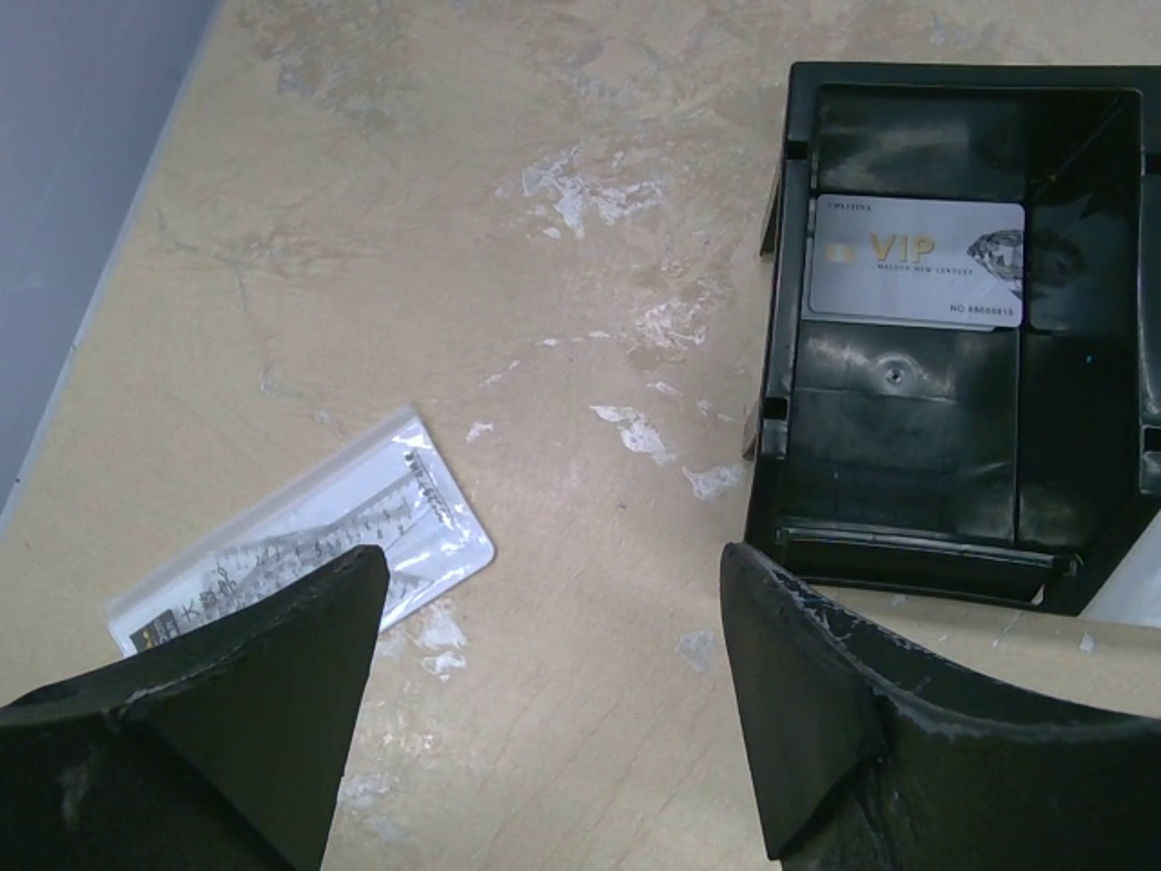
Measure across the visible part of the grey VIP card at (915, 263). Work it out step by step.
True size: about 5.4 cm
Endpoints: (912, 326), (919, 201)
Apparent size = sqrt((919 - 912)^2 + (326 - 201)^2) = 125 px
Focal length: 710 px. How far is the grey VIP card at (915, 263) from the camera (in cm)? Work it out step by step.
Distance from the camera = focal length * true size / apparent size = 710 * 5.4 / 125 = 30.7 cm
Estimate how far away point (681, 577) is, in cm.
29.8
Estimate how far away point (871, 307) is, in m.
0.298
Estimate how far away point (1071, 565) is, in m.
0.234
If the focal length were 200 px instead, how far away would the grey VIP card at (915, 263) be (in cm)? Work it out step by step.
Distance from the camera = focal length * true size / apparent size = 200 * 5.4 / 125 = 8.6 cm
